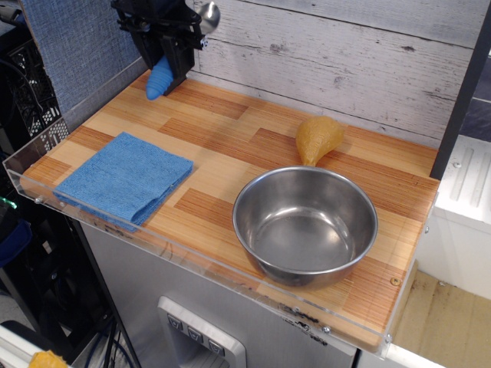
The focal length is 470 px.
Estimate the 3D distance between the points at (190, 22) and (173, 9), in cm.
3.0
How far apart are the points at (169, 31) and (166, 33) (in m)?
0.004
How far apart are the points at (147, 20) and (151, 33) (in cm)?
2.6
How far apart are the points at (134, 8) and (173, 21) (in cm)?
4.1
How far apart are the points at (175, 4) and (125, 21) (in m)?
0.061
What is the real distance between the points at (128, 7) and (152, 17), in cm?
3.6
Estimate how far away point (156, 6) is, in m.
0.400
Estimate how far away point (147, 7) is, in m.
0.401
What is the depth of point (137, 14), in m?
0.417
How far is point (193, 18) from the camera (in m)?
0.399
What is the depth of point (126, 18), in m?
0.450
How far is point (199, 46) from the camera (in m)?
0.413
